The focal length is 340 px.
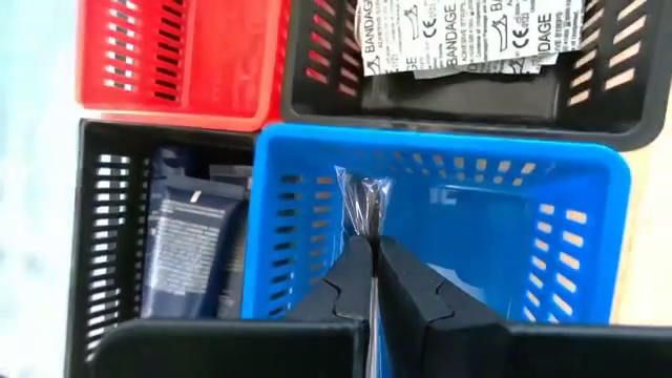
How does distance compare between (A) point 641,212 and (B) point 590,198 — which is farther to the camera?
(A) point 641,212

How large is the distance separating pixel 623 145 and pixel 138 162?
209mm

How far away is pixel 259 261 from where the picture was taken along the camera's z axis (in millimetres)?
129

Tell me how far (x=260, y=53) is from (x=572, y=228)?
167 millimetres

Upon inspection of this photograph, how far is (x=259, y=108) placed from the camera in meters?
0.125

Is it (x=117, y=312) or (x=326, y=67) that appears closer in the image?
(x=326, y=67)

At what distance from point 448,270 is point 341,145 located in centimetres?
7.9

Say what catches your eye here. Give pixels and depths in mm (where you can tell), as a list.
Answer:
- navy tube (188, 244): 160 mm
- clear crinkly packet (363, 202)
- blue bin (494, 227): 146 mm

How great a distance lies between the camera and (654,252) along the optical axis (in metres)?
0.128

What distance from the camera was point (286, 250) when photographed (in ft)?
0.465

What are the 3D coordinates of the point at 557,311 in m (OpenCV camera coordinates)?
(0.071, 0.039, 0.109)

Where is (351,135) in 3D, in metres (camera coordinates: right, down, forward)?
(0.004, -0.019, 0.113)

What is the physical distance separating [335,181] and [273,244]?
0.148 feet

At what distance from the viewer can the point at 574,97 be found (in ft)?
0.412

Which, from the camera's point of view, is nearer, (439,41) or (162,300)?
(439,41)

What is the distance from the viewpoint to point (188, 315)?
154 mm

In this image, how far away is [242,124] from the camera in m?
0.129

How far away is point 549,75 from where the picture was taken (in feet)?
0.446
